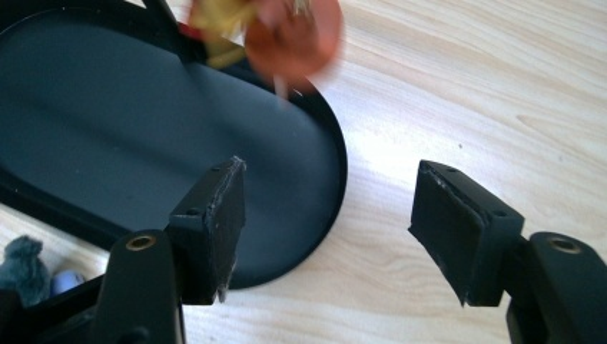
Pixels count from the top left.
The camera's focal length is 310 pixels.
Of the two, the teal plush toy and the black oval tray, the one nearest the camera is the teal plush toy.
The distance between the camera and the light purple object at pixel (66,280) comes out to 199 millimeters.
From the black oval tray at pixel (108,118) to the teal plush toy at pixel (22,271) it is 111 millimeters.
